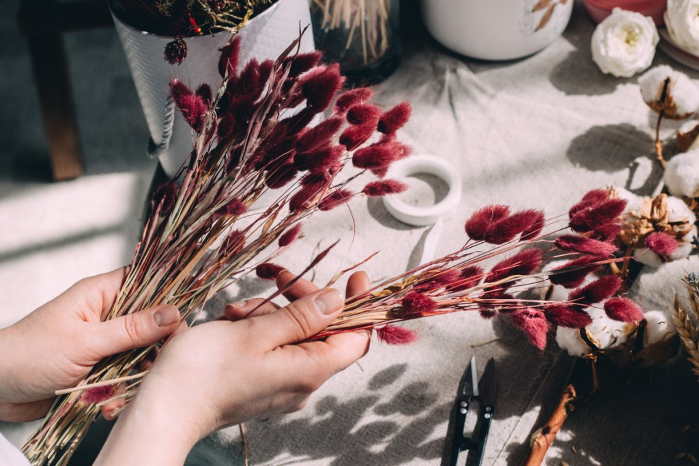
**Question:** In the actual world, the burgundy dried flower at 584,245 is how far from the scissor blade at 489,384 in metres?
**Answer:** About 0.161 m

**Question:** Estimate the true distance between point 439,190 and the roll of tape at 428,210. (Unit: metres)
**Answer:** About 0.039 m

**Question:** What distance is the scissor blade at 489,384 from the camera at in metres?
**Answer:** About 0.732 m

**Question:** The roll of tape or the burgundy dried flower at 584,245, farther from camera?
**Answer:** The roll of tape

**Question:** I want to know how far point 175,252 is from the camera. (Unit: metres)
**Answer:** About 0.682 m

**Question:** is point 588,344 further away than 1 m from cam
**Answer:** No

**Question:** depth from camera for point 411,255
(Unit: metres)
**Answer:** About 0.824 m

